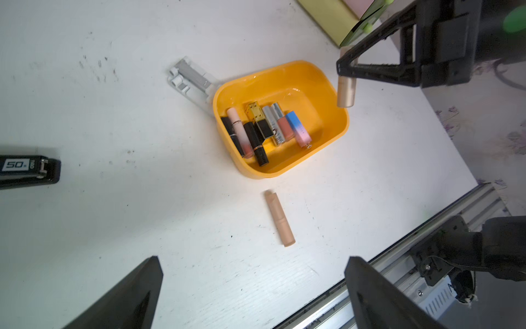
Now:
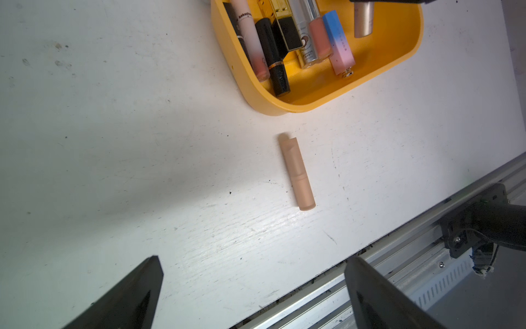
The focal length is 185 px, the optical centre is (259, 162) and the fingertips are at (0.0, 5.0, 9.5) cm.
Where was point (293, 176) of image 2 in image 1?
[276, 221]
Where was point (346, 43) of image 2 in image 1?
[303, 128]
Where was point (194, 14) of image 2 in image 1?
[206, 123]
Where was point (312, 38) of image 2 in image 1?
[280, 129]
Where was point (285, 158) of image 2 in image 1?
[270, 207]
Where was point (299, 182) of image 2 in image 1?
[281, 224]
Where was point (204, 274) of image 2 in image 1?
[213, 303]
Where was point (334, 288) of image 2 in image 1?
[322, 317]
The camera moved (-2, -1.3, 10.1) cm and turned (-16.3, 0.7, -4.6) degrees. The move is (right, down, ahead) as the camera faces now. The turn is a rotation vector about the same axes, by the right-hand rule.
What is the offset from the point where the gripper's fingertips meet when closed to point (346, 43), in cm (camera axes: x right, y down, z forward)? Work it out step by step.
Same point in image 1: (303, 128)
Lens distortion: small
Corrected for the turn = (303, 128) rotated by (16.3, -0.7, 4.6) degrees = (310, 73)
Disparity in x = 310 - 346 = -36 px
Pixels from centre = 310 - 259 = 51 px
Depth = (focal length × move right - pixels from centre × move ahead) / disparity = (185 × (-2) - 51 × 10.1) / (-36) = (-370 - 515.1) / (-36) = -885.1 / (-36) = 24.6 cm
Right of the camera ≈ 11.7 cm
Down from the camera ≈ -14.8 cm
Offset = (right, down, depth) - fingertips = (11.7, -14.8, 24.6) - (0.0, 5.0, 9.5) = (11.7, -19.8, 15.1) cm
Between the fingers? no
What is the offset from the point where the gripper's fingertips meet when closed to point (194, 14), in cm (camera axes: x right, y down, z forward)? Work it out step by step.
Same point in image 1: (206, 123)
Lens distortion: small, but non-square pixels can throw off triangulation
Depth ≈ 20.3 cm
Right of the camera ≈ -7.2 cm
Down from the camera ≈ -15.2 cm
Offset = (right, down, depth) - fingertips = (-7.2, -15.2, 20.3) - (0.0, 5.0, 9.5) = (-7.2, -20.2, 10.8) cm
Between the fingers? no
